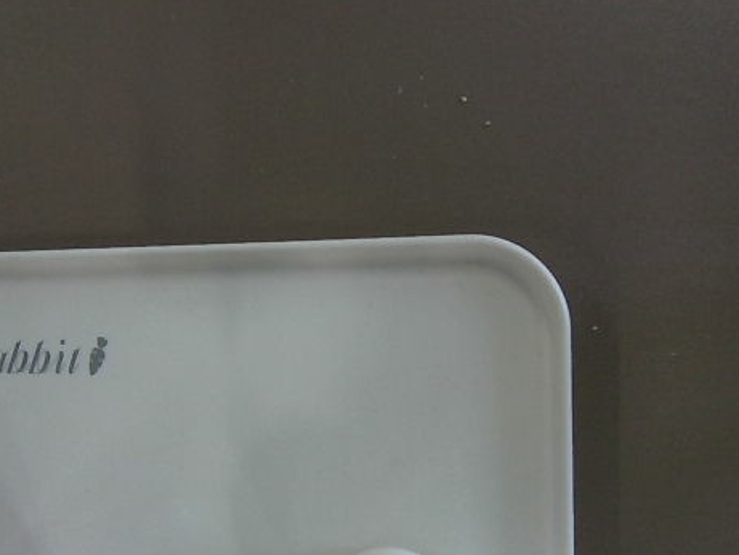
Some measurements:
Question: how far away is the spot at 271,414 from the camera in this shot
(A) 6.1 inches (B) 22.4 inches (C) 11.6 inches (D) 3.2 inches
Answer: C

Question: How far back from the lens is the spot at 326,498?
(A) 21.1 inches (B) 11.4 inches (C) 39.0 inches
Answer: B

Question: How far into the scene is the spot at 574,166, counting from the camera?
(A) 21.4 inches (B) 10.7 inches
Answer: B

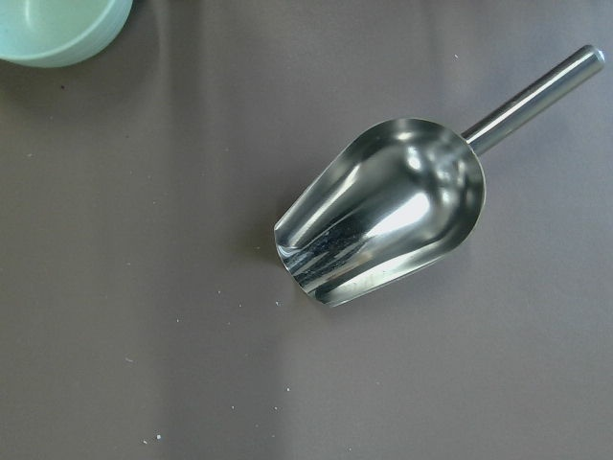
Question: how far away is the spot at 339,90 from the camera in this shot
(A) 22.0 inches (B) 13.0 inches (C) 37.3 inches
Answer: B

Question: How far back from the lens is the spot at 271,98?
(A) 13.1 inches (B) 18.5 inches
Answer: A

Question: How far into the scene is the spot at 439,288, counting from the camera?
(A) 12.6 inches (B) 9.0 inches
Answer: A

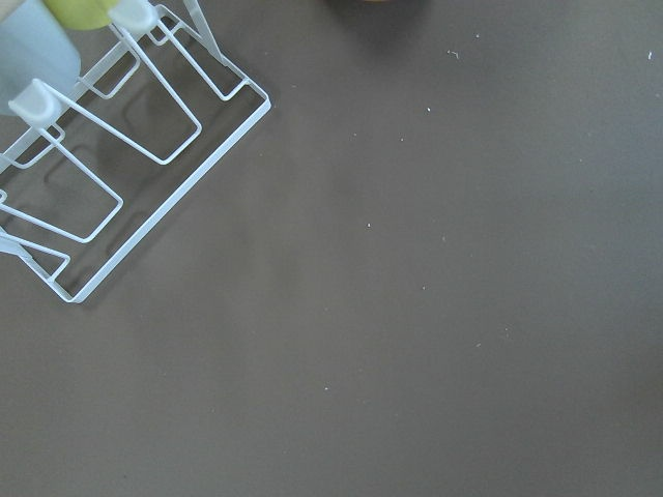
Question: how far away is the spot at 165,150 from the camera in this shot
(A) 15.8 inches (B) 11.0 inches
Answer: A

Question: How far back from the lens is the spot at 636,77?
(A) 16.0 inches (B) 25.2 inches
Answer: A

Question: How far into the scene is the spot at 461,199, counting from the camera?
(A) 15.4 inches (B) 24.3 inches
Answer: A

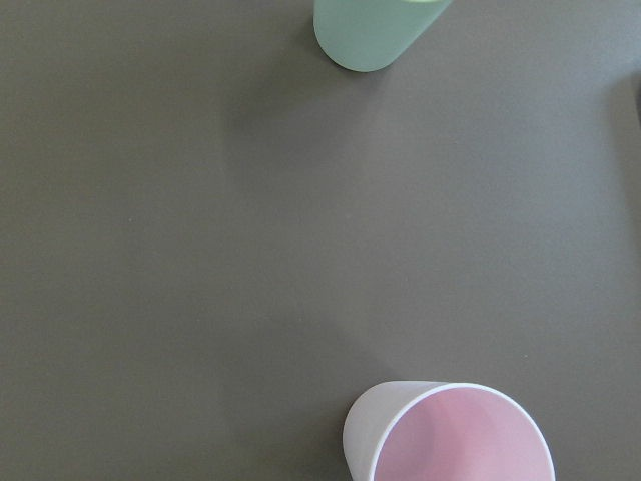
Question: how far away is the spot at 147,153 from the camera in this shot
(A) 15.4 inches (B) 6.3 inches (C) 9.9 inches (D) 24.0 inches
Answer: C

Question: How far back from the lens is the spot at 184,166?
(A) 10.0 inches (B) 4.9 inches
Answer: A

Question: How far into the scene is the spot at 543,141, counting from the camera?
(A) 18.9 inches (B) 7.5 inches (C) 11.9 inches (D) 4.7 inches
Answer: C

